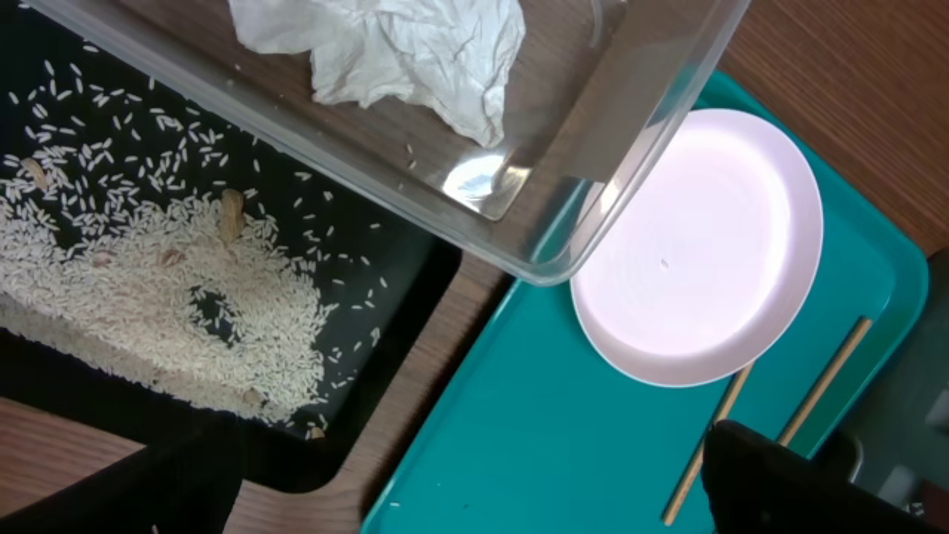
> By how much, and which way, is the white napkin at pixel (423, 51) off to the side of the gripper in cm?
Left: 2.8 centimetres
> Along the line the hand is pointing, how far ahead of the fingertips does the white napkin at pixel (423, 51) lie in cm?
Roughly 21.7 centimetres
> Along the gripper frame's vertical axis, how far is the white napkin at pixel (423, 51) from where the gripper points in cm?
Up: 6.4 centimetres
